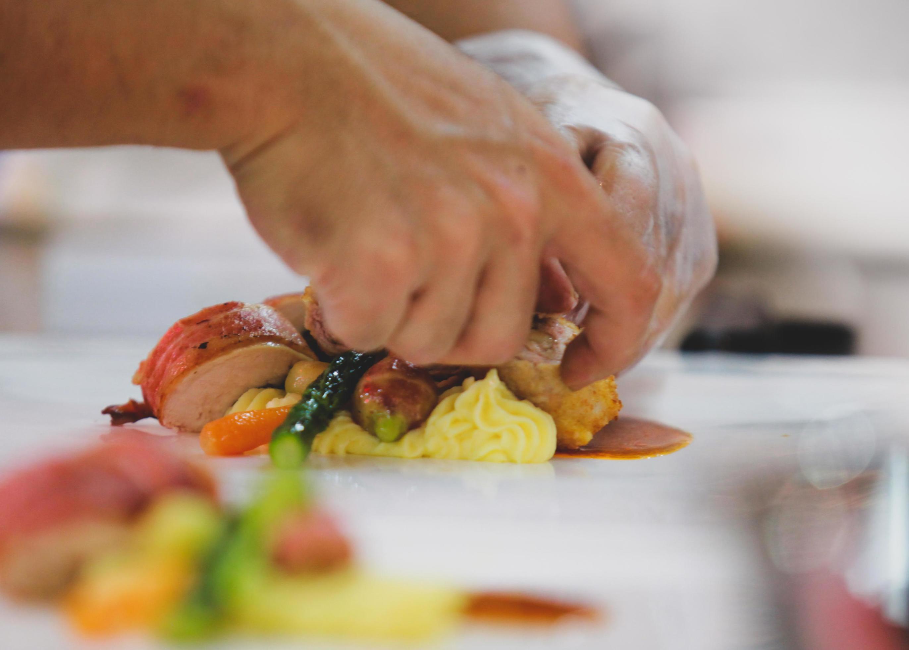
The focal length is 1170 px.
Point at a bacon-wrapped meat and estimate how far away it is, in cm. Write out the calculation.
Location: (216, 362)
Edge pixels: (145, 397), (293, 326)
Size in the image = sqrt((293 - 145)**2 + (397 - 326)**2) = 164 px
Real size ~ 5.2 cm
Distance from the camera = focal length * real size / size in the image = 1170 * 5.2 / 164 = 37.1 cm
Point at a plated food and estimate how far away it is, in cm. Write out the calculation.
Location: (359, 391)
Edge pixels: (137, 373), (617, 413)
Size in the image = sqrt((617 - 137)**2 + (413 - 373)**2) = 482 px
Real size ~ 14.5 cm
Distance from the camera = focal length * real size / size in the image = 1170 * 14.5 / 482 = 35.2 cm
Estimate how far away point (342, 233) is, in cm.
26.1
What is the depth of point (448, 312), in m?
0.28
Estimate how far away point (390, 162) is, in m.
0.26
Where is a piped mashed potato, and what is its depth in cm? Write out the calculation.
Location: (445, 427)
Edge pixels: (232, 411), (554, 430)
Size in the image = sqrt((554 - 232)**2 + (430 - 411)**2) = 323 px
Real size ~ 9.4 cm
Distance from the camera = focal length * real size / size in the image = 1170 * 9.4 / 323 = 34.0 cm
